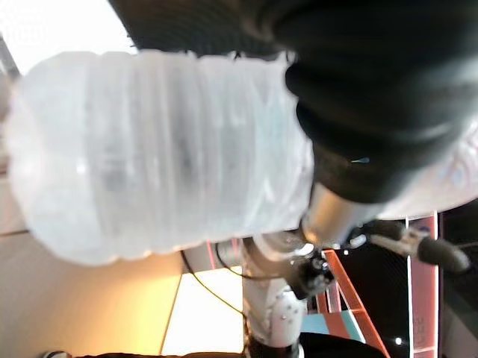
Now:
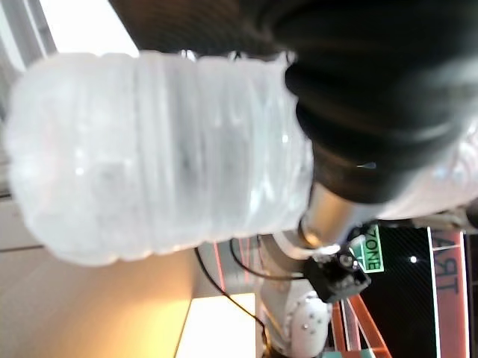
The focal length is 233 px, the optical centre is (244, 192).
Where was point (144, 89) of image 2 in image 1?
moved
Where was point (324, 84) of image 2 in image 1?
on the gripper
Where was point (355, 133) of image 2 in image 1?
on the gripper
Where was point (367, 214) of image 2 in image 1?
on the gripper
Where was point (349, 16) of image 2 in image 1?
on the gripper
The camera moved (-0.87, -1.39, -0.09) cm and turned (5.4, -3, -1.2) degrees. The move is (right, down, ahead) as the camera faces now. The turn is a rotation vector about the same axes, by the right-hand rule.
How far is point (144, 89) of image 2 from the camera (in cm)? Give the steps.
In image 1: it moved, so can't triangulate
Depth ~ 8.1 cm
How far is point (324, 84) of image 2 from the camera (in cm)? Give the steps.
In image 1: it moves with the camera, so can't triangulate
Depth ~ 6.4 cm
